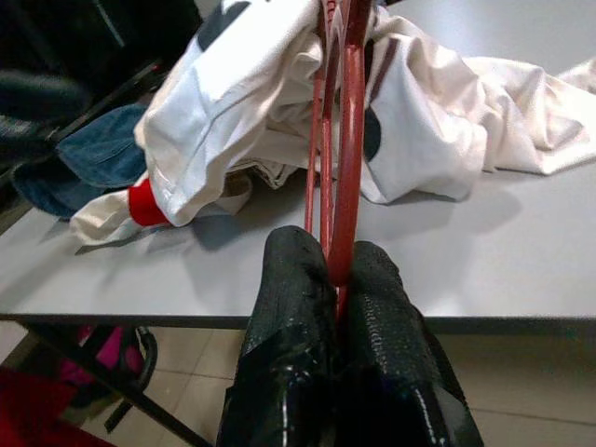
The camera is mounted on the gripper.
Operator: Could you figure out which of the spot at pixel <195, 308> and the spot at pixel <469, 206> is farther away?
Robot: spot at pixel <195, 308>
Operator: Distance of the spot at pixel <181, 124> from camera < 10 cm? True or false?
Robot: False.
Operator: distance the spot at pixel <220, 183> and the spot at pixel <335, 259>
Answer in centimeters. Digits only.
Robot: 18.7
